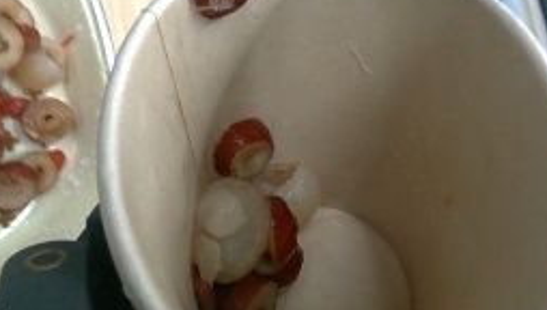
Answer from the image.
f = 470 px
Quick sanity check: the point at column 524, row 35 more than 3.6 centimeters out from the camera? Answer in JSON. Answer: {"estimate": true}
Camera-to-point at column 13, row 194 range? Give it in cm. Answer in JSON. Answer: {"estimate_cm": 16.0}
In this picture, how far from the camera is the point at column 119, row 18? Give it in cm. Answer in JSON. Answer: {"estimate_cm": 34.8}
Checking: how far is the point at column 72, row 184 from my camera right now? Give it in cm. Answer in JSON. Answer: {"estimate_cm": 17.9}
